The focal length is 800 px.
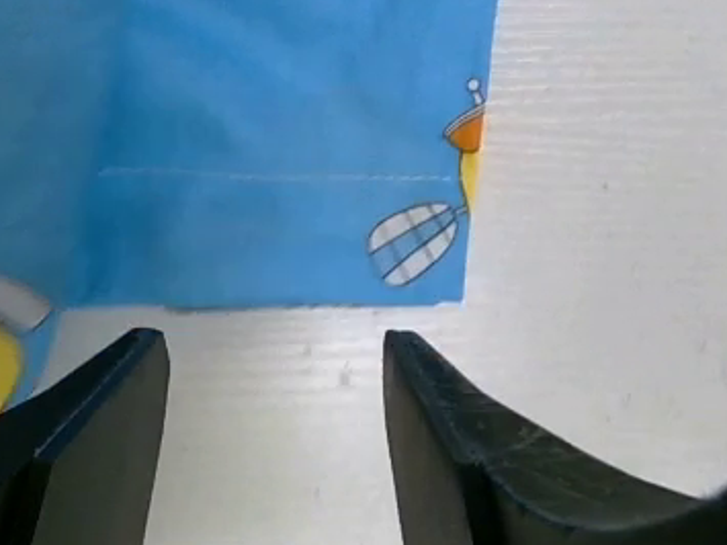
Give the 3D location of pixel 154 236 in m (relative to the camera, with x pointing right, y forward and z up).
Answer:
(-0.044, 0.166, 0.008)

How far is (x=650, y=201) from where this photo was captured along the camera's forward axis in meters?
0.204

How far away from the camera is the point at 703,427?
23.7 centimetres

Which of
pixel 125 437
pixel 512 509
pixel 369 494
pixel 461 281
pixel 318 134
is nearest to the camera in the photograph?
pixel 512 509

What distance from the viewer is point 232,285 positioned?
176 millimetres

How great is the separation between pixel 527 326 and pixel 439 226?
40 millimetres

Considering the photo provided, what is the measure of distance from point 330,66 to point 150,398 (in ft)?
0.256

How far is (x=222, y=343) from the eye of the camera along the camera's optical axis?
0.188 m

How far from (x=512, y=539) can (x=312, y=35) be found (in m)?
0.125

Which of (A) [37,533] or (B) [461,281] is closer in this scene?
(A) [37,533]

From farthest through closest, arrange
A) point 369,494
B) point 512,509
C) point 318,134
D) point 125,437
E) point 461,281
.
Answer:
point 369,494, point 461,281, point 318,134, point 125,437, point 512,509

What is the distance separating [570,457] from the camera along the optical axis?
87 mm

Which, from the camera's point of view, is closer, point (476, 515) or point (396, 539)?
point (476, 515)

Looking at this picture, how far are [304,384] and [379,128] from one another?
66mm

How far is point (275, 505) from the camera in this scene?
8.23 inches

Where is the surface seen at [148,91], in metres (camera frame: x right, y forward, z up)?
(-0.043, 0.156, 0.036)

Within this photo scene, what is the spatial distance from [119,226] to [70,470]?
0.083 meters

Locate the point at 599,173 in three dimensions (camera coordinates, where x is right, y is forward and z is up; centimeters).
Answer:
(5.6, 19.7, 2.4)

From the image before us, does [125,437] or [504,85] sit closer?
[125,437]

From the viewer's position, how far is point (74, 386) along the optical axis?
10.8 cm

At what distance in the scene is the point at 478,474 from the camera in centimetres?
8.0

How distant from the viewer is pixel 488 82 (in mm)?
179

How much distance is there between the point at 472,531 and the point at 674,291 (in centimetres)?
16.0
